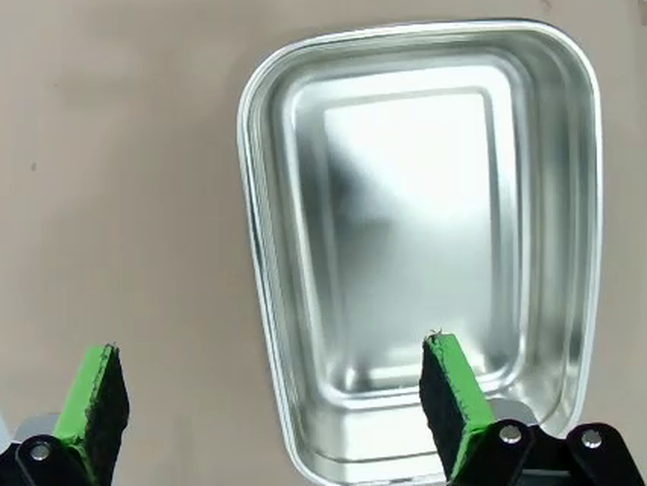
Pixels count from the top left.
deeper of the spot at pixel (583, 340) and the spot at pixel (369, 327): The spot at pixel (369, 327)
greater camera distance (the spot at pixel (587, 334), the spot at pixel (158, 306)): The spot at pixel (158, 306)
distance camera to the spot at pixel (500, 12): 218 mm
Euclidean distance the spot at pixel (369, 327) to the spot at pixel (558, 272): 93 mm
